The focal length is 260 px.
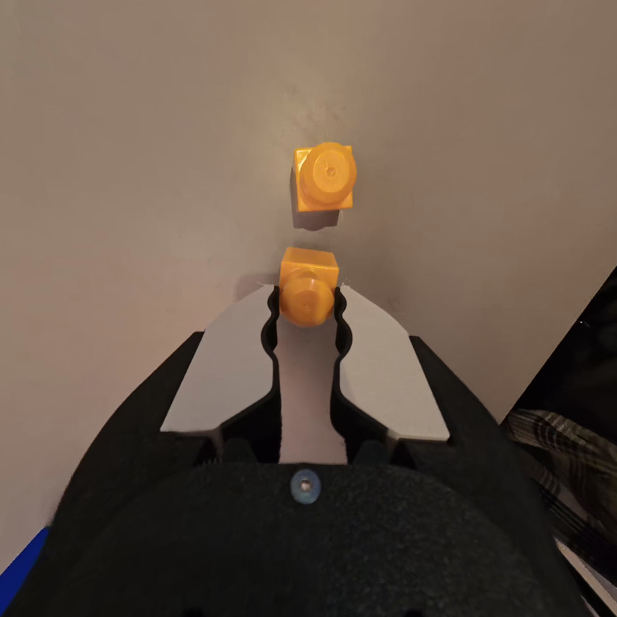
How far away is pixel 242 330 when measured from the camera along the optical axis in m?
0.094

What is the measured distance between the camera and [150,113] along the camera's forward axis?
15.6 centimetres

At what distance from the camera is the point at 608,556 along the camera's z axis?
266 millimetres

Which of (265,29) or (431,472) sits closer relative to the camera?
(431,472)

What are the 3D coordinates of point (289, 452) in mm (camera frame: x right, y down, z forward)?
(-19, 138, 248)

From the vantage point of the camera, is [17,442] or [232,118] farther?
[17,442]

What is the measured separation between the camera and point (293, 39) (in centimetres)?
15.0

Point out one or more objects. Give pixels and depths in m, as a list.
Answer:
- grey table (133, 167): 0.163 m
- yellow block (308, 287): 0.121 m

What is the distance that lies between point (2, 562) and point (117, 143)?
0.417 metres

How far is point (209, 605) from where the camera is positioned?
1.44 inches

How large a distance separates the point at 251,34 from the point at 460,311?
235mm

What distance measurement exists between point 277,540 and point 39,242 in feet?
0.762

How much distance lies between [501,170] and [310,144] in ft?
0.449

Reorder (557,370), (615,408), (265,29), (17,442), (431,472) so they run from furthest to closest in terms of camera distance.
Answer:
(557,370)
(615,408)
(17,442)
(265,29)
(431,472)

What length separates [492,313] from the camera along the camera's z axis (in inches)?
8.64

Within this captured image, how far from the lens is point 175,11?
0.142 metres

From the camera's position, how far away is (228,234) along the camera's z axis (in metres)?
0.182

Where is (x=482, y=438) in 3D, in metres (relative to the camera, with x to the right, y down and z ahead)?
(0.042, 0.031, 0.062)
